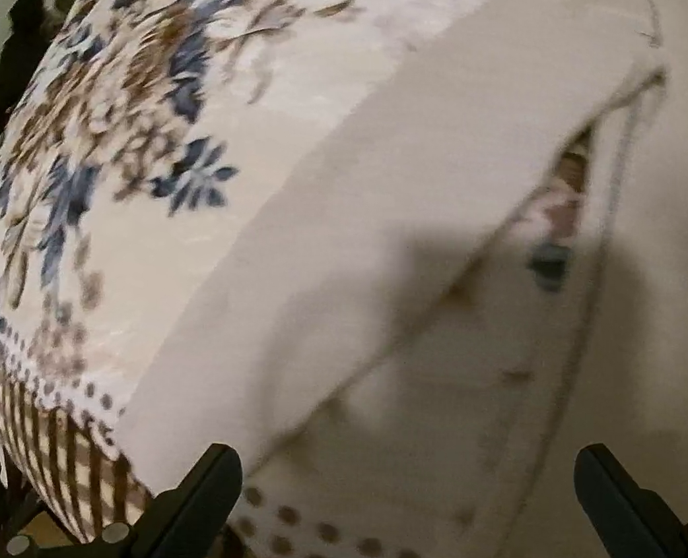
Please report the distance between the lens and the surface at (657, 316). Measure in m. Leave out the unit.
0.138

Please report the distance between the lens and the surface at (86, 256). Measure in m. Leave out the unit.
0.264

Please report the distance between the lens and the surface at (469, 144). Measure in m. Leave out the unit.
0.196

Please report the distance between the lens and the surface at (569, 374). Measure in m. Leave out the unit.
0.148

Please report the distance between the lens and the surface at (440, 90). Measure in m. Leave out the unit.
0.216

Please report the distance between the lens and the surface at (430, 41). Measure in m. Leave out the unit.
0.234

